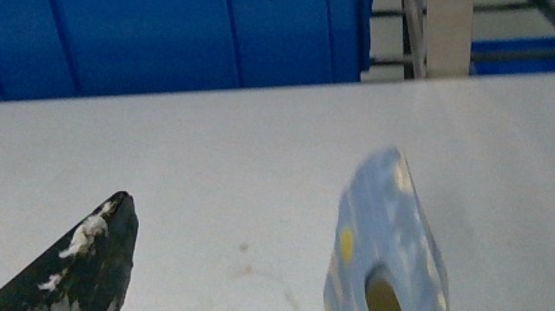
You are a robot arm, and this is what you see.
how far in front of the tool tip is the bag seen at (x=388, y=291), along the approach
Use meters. It's 0.038 m.
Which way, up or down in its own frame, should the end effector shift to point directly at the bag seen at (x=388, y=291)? Shift down.
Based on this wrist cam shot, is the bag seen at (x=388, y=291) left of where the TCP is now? no
